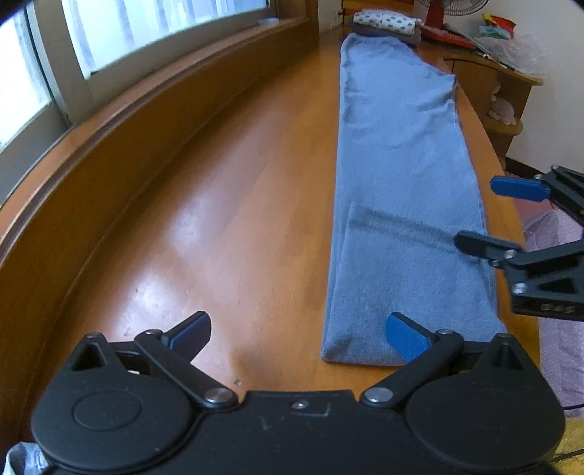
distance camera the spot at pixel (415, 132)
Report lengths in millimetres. 300 mm.
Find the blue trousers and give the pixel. (397, 182)
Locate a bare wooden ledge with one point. (218, 219)
